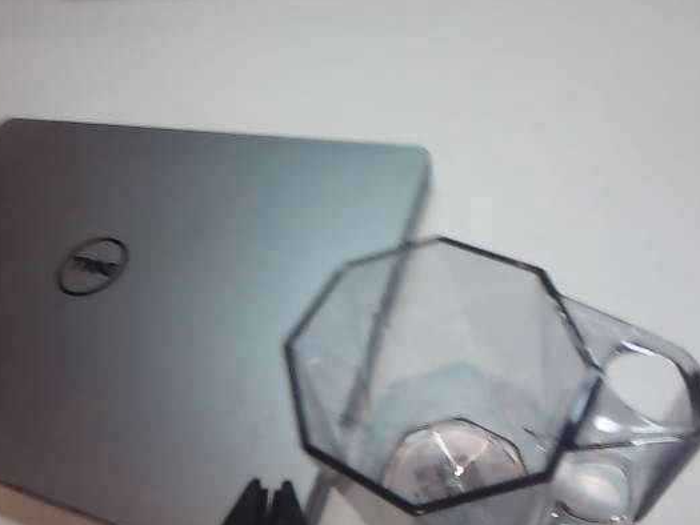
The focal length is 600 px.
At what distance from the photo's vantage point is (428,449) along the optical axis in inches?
9.78

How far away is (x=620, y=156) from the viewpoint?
328mm

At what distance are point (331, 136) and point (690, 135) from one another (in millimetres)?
200

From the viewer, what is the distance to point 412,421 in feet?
0.844

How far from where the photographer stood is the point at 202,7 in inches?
21.03

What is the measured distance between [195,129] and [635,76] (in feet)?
0.878

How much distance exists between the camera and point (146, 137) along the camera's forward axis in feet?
1.284

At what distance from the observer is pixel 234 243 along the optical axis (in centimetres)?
31.7

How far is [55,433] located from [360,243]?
0.165m

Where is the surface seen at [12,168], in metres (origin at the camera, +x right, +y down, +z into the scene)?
(-0.225, -0.063, 0.400)

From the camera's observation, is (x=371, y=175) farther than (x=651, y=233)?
Yes

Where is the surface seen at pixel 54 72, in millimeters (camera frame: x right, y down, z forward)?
(-254, -163, 517)

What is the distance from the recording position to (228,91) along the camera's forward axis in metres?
0.443

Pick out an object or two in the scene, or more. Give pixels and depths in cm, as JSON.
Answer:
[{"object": "laptop", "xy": [163, 353], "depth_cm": 28.1}, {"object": "cup", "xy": [455, 407], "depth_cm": 25.8}]

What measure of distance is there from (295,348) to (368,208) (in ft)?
0.502

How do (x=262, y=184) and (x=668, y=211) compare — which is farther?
(x=262, y=184)

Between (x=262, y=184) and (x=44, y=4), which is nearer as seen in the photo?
(x=262, y=184)

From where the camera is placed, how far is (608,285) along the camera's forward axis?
28.1 cm
